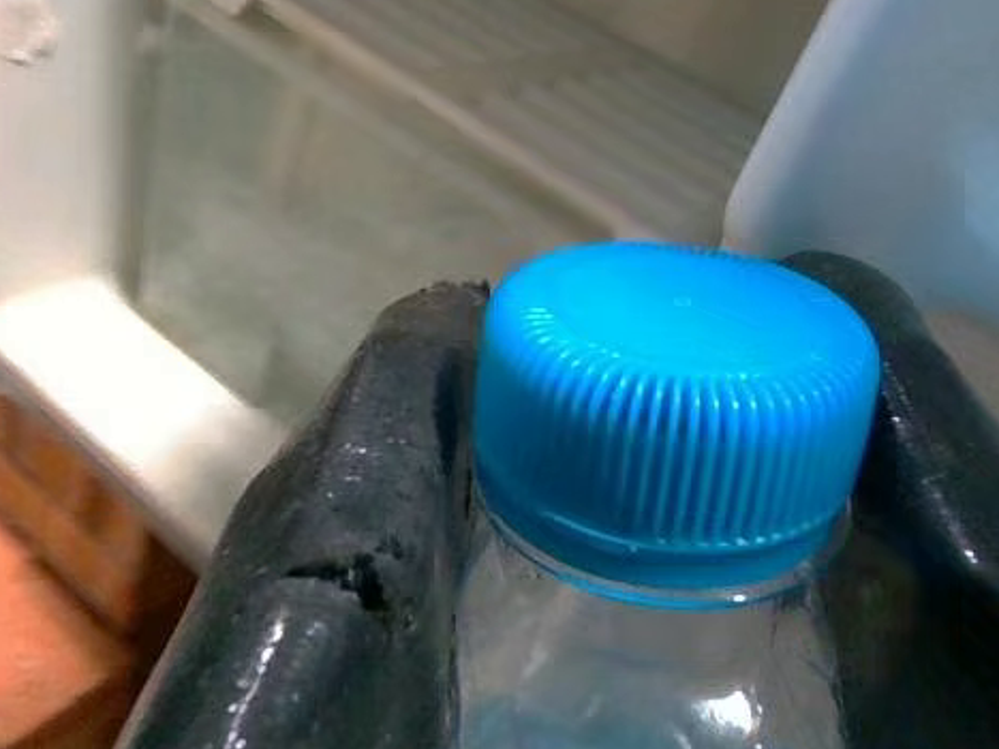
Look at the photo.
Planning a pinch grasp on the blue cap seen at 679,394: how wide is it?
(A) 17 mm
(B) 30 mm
B
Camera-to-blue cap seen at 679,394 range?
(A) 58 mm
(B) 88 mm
A
